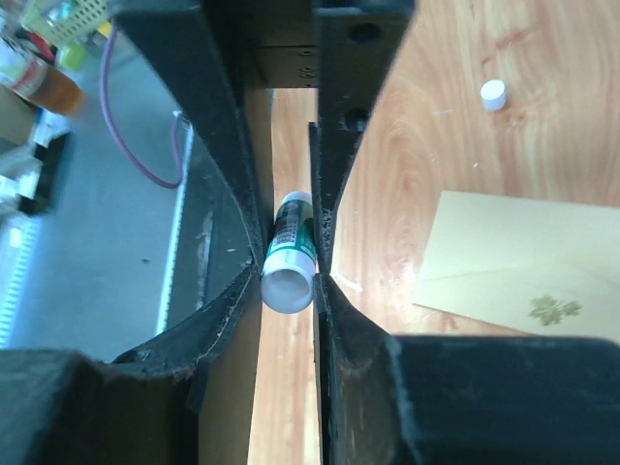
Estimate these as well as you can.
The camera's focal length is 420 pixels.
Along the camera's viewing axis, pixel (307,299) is 0.14 m out.
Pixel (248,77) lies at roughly 0.13 m from the camera.
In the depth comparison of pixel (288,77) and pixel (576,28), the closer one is pixel (288,77).
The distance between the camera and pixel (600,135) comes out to 0.34 m.
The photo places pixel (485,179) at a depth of 0.38 m.
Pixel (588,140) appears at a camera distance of 0.35 m.
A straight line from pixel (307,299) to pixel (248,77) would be 0.08 m long.
